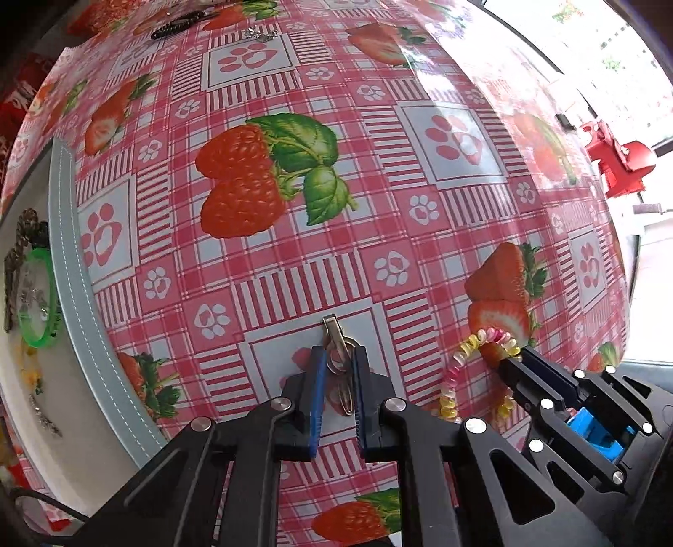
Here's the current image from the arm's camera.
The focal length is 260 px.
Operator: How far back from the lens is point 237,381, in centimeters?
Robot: 12.3cm
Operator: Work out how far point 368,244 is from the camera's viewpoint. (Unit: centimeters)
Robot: 13.9cm
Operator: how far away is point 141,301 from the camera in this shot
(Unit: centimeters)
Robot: 12.2cm
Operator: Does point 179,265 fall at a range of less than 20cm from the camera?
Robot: yep
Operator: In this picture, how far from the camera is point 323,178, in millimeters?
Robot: 141mm
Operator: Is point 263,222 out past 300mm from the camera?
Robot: nope
